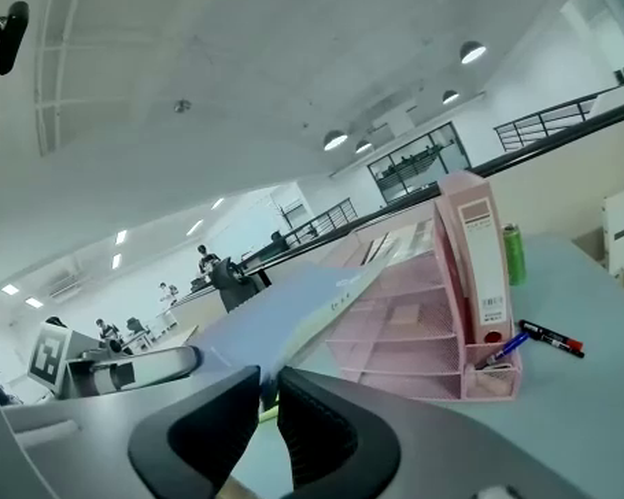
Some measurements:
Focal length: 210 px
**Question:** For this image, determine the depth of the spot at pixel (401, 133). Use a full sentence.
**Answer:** From where the picture was taken, the spot at pixel (401, 133) is about 5.338 meters away.

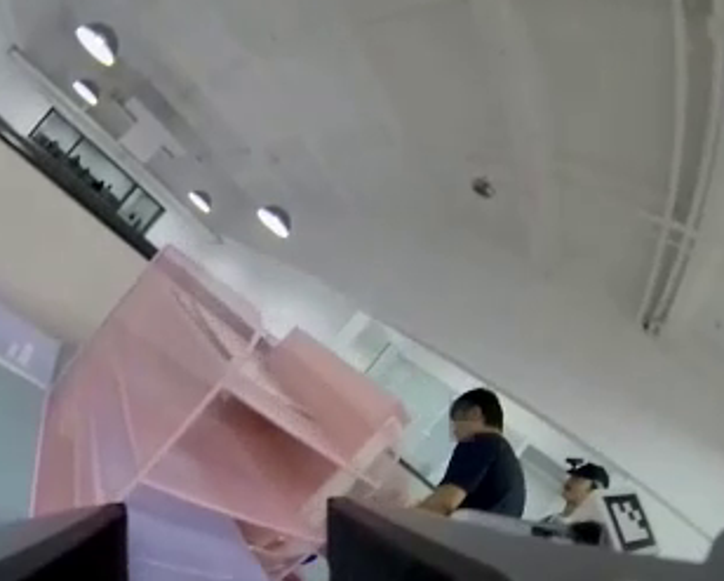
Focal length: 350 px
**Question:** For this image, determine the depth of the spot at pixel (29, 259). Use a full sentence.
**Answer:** From where the picture was taken, the spot at pixel (29, 259) is about 0.435 meters away.

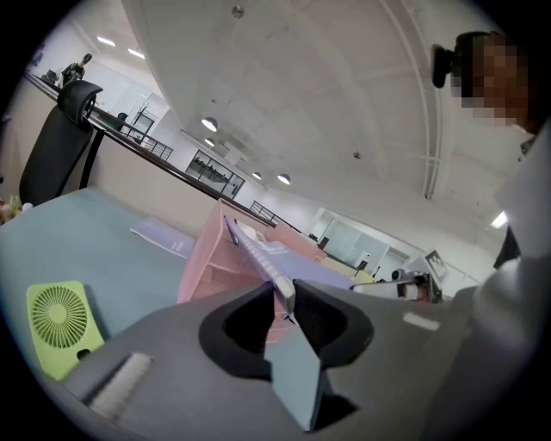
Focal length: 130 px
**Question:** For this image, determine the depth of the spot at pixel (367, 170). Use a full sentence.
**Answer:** From where the picture was taken, the spot at pixel (367, 170) is about 3.230 meters away.

